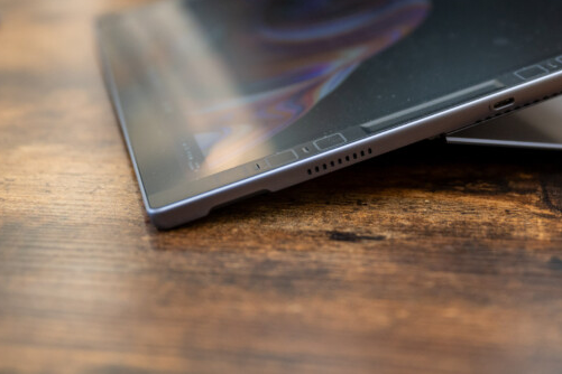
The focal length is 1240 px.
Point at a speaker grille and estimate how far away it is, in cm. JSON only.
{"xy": [340, 161], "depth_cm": 45.2}
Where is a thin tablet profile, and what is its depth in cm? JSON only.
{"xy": [348, 64], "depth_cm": 51.2}
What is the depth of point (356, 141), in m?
0.452
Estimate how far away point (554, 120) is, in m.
0.519
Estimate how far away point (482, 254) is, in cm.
42.8
